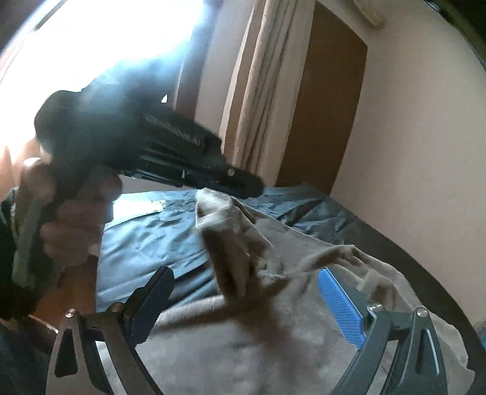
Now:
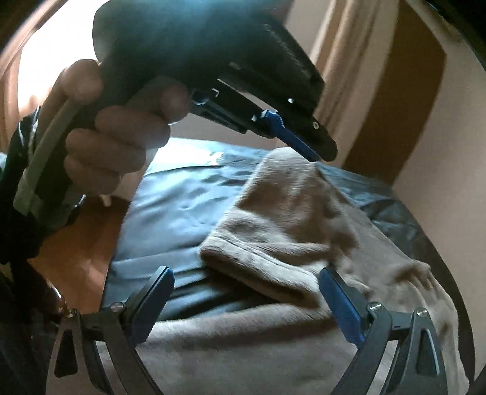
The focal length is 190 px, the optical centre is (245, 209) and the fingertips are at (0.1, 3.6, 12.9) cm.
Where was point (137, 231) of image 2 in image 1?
[108, 270]
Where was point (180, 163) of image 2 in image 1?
[127, 216]
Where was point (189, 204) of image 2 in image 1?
[140, 245]
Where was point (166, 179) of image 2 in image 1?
[120, 230]
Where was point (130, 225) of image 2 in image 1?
[102, 268]
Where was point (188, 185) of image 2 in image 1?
[137, 231]
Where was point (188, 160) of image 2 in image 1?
[133, 212]
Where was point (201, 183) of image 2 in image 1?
[146, 228]
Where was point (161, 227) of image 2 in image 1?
[124, 265]
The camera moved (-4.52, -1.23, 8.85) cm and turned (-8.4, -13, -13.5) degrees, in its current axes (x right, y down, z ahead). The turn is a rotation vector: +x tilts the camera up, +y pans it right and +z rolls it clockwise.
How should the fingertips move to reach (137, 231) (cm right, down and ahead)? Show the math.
In image 1: (108, 270)
Lens distortion: too large to triangulate
Depth ≈ 20.1 cm
Right of the camera ≈ -13.1 cm
Down from the camera ≈ 2.6 cm
From the fingertips = (right, down, depth) - fingertips = (-13.1, 2.6, 20.1) - (0.1, 3.6, 12.9) = (-13.2, -1.0, 7.2) cm
Between the fingers? no
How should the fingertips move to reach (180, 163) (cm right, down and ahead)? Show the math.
In image 1: (127, 216)
Lens distortion: too large to triangulate
Depth ≈ 32.0 cm
Right of the camera ≈ -11.8 cm
Down from the camera ≈ -8.4 cm
From the fingertips = (right, down, depth) - fingertips = (-11.8, -8.4, 32.0) - (0.1, 3.6, 12.9) = (-11.9, -12.0, 19.1) cm
Between the fingers? no
